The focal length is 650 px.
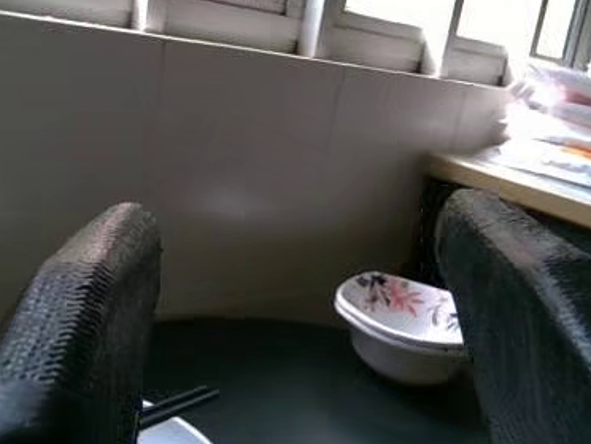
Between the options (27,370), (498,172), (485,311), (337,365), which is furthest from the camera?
(498,172)

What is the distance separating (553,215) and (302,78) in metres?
0.271

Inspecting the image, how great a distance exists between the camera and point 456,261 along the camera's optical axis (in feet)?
0.325

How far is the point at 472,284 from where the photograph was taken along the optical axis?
0.303 ft

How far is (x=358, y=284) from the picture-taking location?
578mm

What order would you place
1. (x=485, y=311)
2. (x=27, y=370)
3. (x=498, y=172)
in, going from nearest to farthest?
(x=27, y=370)
(x=485, y=311)
(x=498, y=172)

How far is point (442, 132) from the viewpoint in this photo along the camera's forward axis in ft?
2.410

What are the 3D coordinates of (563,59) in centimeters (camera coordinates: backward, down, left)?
(-94.6, -23.6, -38.6)

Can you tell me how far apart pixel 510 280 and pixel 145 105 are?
44.1cm

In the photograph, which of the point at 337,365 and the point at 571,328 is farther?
the point at 337,365

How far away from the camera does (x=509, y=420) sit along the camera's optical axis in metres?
0.080

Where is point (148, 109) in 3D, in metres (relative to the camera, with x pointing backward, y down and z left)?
(-0.488, -0.088, 0.115)

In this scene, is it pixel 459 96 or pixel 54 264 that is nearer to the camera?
pixel 54 264

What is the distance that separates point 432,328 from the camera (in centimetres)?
57.0

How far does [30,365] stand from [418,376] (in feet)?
1.570

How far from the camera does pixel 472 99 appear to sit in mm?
748

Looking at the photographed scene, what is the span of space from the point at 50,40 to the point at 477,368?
409mm

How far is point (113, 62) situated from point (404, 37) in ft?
1.360

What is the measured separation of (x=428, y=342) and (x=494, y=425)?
1.355 feet

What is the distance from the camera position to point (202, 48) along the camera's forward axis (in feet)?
1.641

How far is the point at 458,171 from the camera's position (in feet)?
2.253

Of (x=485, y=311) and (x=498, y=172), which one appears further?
(x=498, y=172)

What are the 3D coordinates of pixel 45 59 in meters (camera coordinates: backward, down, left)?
(-0.425, -0.112, 0.173)
